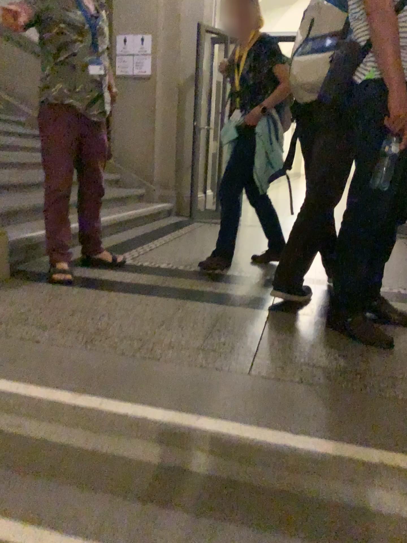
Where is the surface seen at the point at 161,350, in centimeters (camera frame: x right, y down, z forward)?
(-15, 30, 160)

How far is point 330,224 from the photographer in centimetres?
208

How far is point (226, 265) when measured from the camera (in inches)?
113

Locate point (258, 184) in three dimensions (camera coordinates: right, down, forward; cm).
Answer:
(36, -52, 289)

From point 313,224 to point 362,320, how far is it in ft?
1.68

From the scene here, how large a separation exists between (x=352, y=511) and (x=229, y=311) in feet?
3.40

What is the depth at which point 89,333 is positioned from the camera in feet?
5.57

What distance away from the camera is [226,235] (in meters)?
2.91

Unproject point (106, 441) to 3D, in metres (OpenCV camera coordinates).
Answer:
(-0.27, 0.50, 1.28)

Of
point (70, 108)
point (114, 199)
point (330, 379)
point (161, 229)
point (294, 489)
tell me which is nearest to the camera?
point (294, 489)

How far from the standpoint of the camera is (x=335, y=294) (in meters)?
1.88

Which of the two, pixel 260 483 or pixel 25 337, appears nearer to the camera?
pixel 260 483

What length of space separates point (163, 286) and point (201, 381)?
1038mm

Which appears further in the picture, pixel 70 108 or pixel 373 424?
pixel 70 108

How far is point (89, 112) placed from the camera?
8.04 feet

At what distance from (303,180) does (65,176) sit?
1.39 m

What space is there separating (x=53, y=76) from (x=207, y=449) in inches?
79.0

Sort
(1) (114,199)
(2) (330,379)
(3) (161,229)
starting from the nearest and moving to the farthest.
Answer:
(2) (330,379) → (3) (161,229) → (1) (114,199)

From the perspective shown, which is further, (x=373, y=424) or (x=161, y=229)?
(x=161, y=229)

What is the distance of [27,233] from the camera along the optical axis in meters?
3.06

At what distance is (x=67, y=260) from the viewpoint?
2510 mm

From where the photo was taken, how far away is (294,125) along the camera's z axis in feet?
8.59

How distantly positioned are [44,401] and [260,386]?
0.63m
